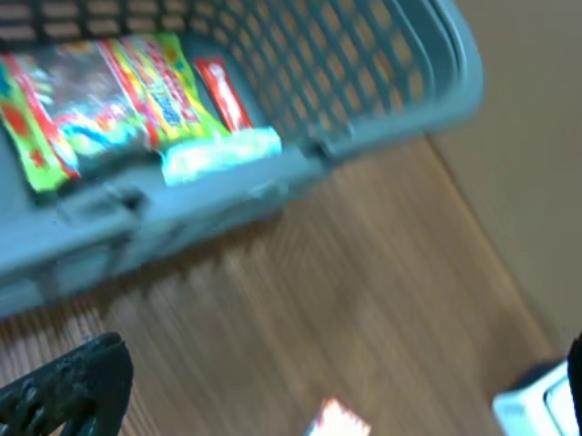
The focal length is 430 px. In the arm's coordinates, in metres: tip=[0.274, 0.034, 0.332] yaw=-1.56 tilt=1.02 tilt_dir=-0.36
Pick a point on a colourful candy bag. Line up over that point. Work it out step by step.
Colourful candy bag: at (103, 94)
Where the gripper would land: (141, 397)
Gap right in the picture ≈ -0.091 m
Gap up in the picture ≈ 0.244 m
Picture right, in the arm's axes = (cos(yaw), sin(yaw)) = (cos(-1.56), sin(-1.56)) = (0.011, -1.000)
Picture up, in the arm's axes = (-sin(yaw), cos(yaw)) = (1.000, 0.011)
Move = gap right * picture right + gap up * picture up = -0.091 * (0.011, -1.000) + 0.244 * (1.000, 0.011) = (0.243, 0.094) m
Goal = tip + move = (0.274, 0.034) + (0.243, 0.094) = (0.517, 0.128) m
Distance to move = sqrt(0.243^2 + 0.094^2) = 0.261 m
Lined up before moving (within 0.02 m)? 0.261 >= 0.02, so no
